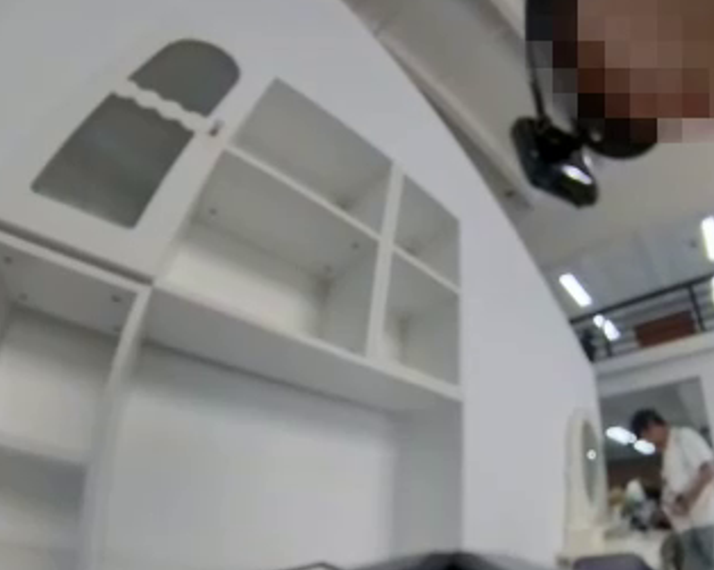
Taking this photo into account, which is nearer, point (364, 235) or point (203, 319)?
point (203, 319)

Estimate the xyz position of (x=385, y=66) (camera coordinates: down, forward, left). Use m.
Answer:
(-1.194, 1.836, -0.103)

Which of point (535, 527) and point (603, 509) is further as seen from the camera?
point (603, 509)

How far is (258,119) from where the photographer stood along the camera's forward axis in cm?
95.5

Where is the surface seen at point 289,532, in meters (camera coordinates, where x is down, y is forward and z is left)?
(0.520, 0.629, 0.174)

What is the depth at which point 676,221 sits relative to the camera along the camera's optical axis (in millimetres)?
4015

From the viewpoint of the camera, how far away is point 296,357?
0.66m

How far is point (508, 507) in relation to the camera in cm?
100.4

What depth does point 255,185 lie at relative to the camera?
74.9 cm

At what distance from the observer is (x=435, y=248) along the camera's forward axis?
1.15 metres

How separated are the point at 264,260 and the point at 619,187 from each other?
236.64 inches

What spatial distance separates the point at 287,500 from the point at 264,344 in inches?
14.11

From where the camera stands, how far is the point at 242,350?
0.66m

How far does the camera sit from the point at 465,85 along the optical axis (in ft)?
15.61

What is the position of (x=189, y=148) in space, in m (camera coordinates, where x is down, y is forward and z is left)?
(-0.246, 0.614, 0.295)

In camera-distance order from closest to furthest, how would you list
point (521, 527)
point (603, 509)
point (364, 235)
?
point (364, 235)
point (521, 527)
point (603, 509)

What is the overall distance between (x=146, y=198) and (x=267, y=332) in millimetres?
437

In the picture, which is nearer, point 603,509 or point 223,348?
point 223,348

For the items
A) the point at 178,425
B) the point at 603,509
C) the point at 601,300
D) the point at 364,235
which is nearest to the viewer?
the point at 178,425

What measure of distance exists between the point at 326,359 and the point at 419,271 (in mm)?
373

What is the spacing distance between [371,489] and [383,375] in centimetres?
34.7

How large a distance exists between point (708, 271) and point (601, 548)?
638.6cm

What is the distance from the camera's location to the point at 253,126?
0.97m
